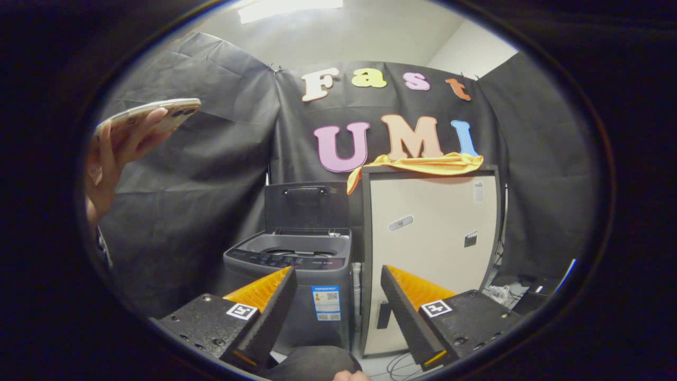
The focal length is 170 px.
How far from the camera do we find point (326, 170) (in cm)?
90.3

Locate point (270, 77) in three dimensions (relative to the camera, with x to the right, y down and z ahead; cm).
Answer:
(-48.9, -91.8, 80.4)

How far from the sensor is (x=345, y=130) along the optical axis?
2.858 feet

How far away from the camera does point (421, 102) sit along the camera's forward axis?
0.81 m

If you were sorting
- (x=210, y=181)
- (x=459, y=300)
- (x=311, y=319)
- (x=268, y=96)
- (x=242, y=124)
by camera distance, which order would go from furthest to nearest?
(x=268, y=96), (x=242, y=124), (x=210, y=181), (x=311, y=319), (x=459, y=300)

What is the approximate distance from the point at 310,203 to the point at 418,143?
0.64 metres

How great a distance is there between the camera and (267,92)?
799mm

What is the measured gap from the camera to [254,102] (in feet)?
2.36

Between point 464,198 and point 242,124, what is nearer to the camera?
point 464,198

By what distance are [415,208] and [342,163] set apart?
0.61m

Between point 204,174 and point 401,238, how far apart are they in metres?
0.70

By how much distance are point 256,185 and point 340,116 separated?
61.5cm

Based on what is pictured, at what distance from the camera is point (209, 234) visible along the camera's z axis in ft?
1.67

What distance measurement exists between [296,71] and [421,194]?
1254mm

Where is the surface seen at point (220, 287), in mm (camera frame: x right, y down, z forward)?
(-530, 448, 506)

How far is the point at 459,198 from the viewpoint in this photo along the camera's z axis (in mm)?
332

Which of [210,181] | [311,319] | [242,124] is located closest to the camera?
[311,319]

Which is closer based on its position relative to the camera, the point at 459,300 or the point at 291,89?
the point at 459,300

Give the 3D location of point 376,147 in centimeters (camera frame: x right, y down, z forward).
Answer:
(17.3, -29.5, 84.6)

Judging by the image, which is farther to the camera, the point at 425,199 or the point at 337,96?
the point at 337,96

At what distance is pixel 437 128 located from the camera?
799 millimetres

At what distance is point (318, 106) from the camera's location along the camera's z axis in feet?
2.89

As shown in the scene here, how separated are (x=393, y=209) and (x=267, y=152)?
0.76 metres
